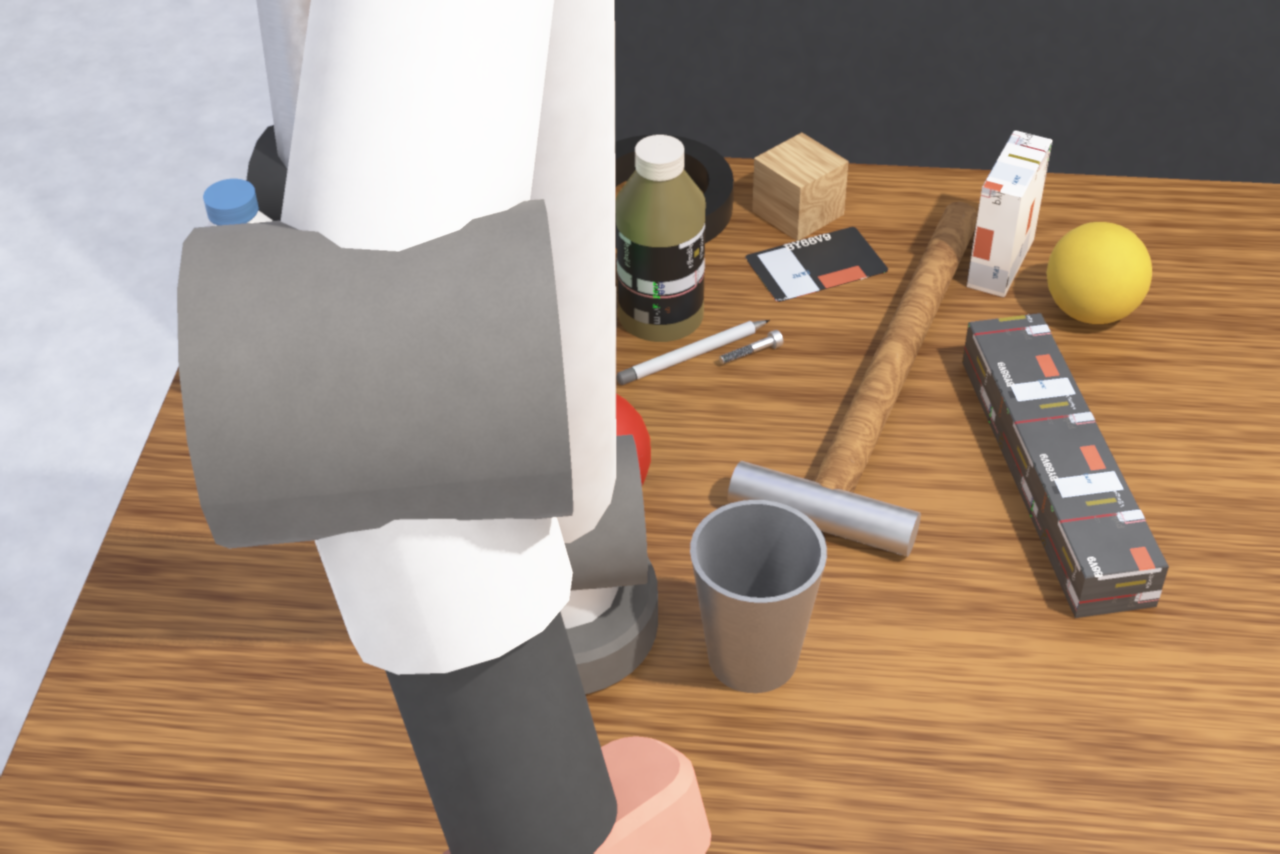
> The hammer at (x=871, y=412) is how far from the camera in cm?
104.8 cm.
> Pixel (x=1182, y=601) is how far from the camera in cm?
97.0 cm.
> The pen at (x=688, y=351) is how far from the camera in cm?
111.5 cm.
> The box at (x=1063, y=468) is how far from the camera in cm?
99.6 cm.
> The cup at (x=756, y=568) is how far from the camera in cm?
93.5 cm.
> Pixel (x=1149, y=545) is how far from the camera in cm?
95.3 cm.
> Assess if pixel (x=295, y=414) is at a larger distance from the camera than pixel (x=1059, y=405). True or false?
False.
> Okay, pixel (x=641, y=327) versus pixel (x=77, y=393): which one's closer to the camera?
Pixel (x=641, y=327).
